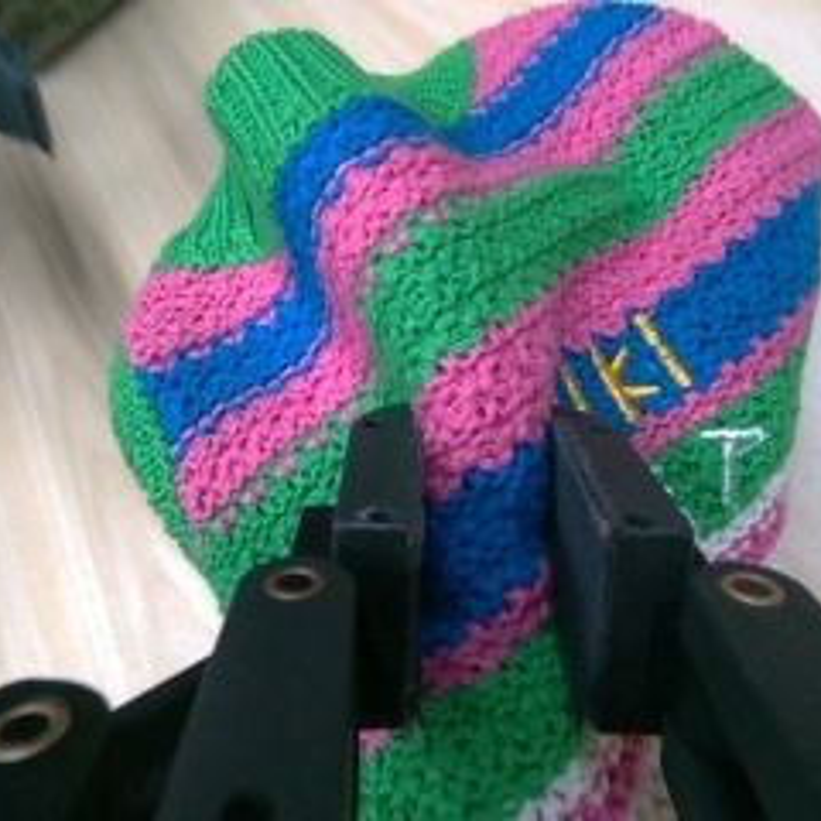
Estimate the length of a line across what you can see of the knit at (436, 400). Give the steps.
Actual size ~ 10.7 cm
Endpoints: (119, 353), (789, 453)
Size in the image = sqrt((789 - 119)**2 + (453 - 353)**2) = 677 px
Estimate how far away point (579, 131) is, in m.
0.133
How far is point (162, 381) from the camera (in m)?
0.117
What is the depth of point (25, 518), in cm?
21.5
